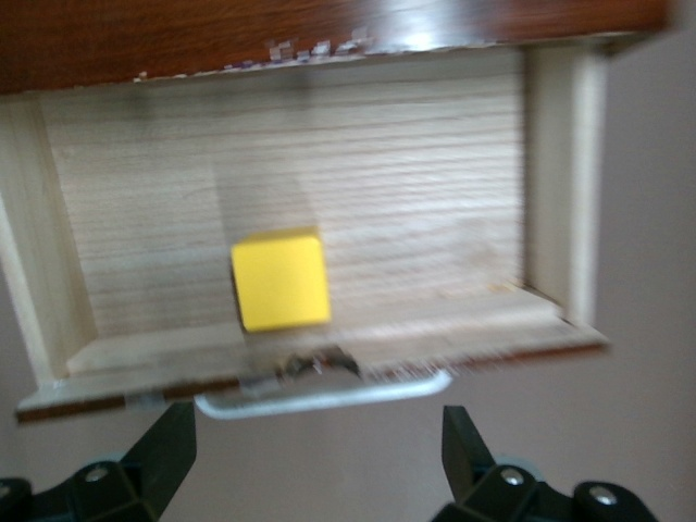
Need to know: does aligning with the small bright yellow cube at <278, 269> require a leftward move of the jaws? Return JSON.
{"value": true}
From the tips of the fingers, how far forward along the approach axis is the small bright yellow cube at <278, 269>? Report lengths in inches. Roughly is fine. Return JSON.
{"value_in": 3}
